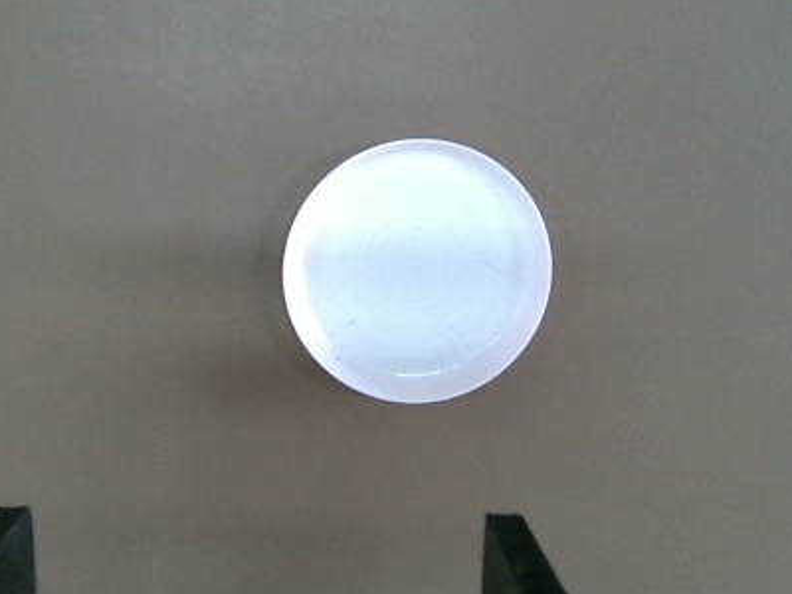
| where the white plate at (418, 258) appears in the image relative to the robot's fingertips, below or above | above |
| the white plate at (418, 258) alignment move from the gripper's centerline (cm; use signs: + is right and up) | (8.7, 1.2) |
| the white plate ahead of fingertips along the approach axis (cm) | 38.2 |
